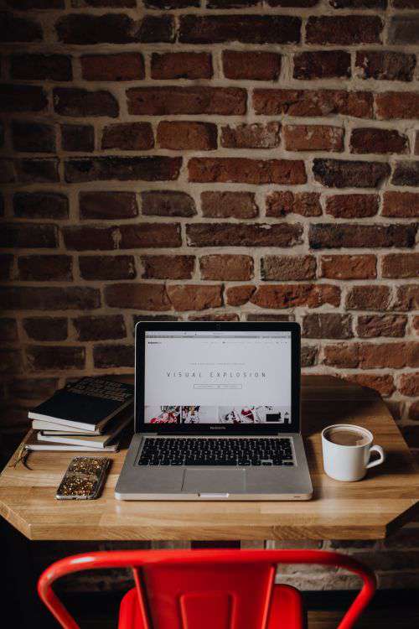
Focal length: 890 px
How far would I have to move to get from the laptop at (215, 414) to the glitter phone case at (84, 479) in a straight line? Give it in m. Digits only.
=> 0.28
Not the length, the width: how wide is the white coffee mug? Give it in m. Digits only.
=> 0.10
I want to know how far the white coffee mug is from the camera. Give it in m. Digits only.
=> 1.45
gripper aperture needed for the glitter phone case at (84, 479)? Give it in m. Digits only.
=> 0.07
